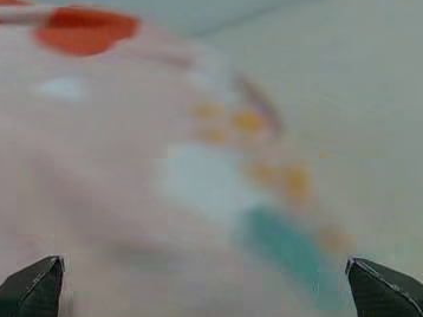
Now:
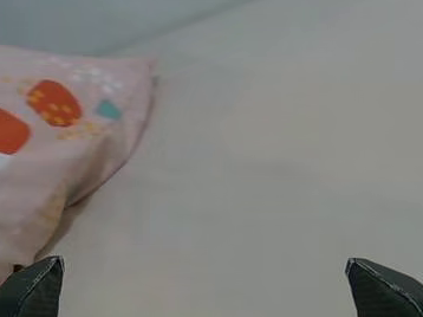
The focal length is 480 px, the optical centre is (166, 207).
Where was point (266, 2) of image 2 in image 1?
[230, 37]
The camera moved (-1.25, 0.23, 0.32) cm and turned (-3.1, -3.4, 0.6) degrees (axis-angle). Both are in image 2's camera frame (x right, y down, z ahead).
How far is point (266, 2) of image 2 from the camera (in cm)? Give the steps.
Match in image 1: (230, 37)
Lens distortion: small
With the camera's turn undone = (230, 37) rotated by (3.1, 3.4, -0.6) degrees = (259, 4)
Parallax in x = 259 - 266 = -7 px, too small to triangulate
Estimated depth ≈ 82.4 cm
